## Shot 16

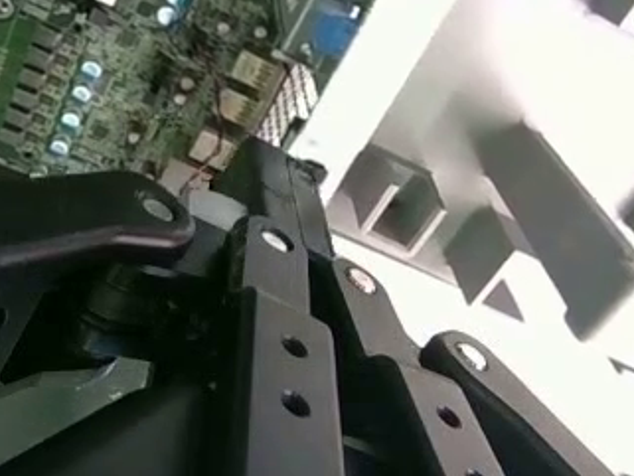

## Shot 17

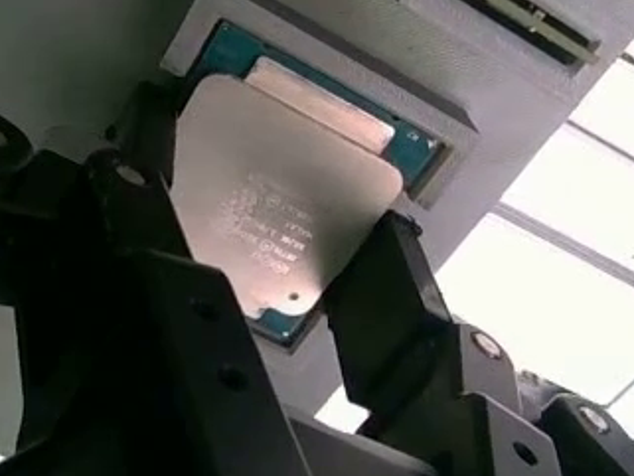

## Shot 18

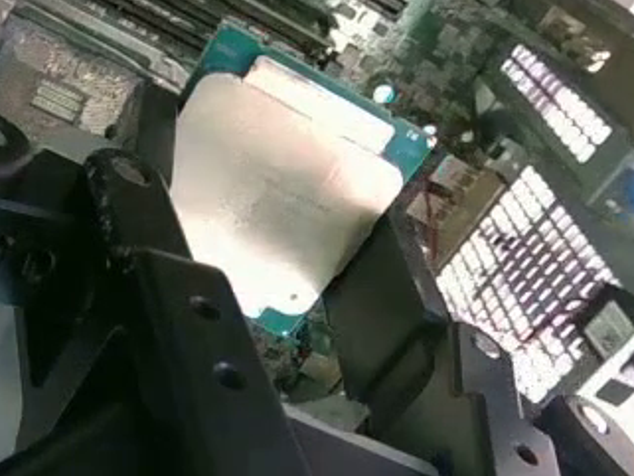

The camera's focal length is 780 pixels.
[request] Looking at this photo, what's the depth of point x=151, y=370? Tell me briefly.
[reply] It's roughly 7.7 cm from the lens.
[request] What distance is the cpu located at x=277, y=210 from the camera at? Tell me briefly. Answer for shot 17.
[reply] Roughly 14.5 cm.
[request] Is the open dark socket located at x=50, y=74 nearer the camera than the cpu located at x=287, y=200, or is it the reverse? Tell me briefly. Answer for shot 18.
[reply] It looks like the cpu is nearer.
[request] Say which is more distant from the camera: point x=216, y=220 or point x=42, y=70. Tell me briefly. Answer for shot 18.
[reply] Point x=42, y=70 lies farther out.
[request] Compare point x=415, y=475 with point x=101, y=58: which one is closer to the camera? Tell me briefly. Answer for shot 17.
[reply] Point x=415, y=475 is the nearer one.
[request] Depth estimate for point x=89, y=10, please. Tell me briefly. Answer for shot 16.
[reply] 32.3 cm.
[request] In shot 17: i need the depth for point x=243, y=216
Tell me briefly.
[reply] Close to 14.5 cm.
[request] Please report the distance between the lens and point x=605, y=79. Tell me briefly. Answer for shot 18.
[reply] Roughly 24.5 cm.
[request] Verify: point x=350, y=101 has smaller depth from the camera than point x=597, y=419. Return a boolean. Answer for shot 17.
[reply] false
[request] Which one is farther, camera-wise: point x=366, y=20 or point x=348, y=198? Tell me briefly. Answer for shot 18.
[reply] Point x=366, y=20 is the more distant one.
